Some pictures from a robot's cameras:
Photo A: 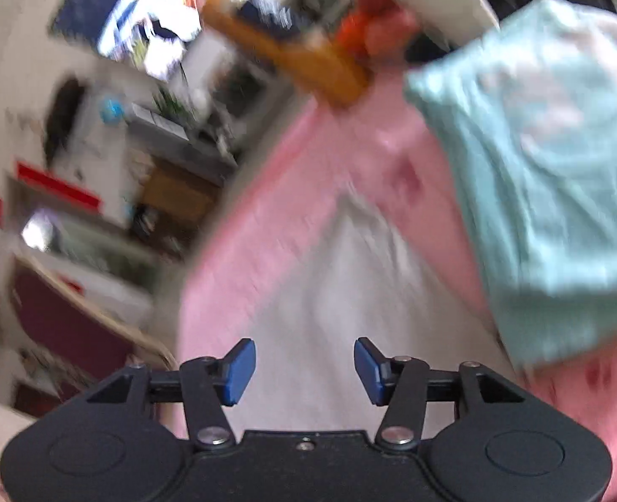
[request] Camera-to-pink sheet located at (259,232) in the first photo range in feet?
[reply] 1.7 feet.
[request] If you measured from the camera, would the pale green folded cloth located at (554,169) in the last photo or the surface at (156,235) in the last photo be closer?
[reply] The pale green folded cloth located at (554,169) in the last photo.
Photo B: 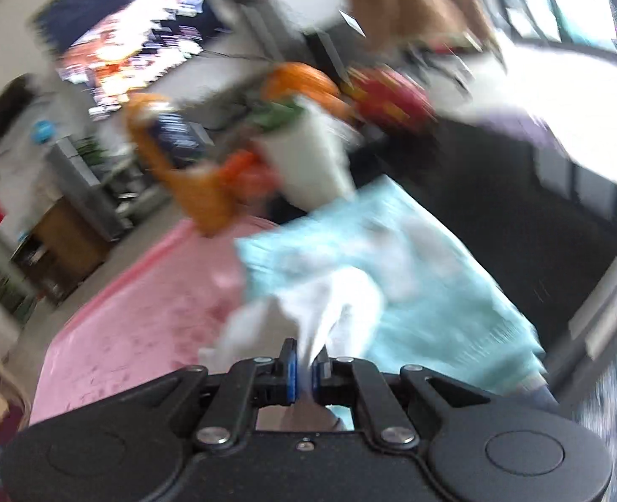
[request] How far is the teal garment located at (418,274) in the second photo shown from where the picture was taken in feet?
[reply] 0.7 feet.
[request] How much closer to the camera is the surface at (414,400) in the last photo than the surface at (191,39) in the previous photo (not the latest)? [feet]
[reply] 5.4 feet.
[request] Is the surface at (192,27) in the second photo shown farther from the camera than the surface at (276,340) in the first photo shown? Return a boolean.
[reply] True
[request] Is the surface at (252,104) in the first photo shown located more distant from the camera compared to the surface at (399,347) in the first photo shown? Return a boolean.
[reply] True
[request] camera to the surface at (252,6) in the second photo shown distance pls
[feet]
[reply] 5.5 feet.
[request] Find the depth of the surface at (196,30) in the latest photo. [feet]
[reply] 5.7 feet.
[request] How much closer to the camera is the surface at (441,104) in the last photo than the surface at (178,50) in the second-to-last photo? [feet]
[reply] 1.4 feet.
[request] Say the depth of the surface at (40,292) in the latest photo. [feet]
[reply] 6.3 feet.
